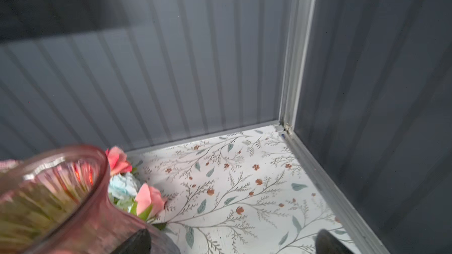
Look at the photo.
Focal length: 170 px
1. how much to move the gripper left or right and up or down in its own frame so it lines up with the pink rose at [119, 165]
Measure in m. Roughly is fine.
0.22 metres left, 0.11 metres down
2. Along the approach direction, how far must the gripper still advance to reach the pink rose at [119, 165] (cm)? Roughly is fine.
23 centimetres
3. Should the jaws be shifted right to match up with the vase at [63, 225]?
No
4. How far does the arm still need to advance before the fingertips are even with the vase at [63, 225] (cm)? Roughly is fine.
1 centimetre
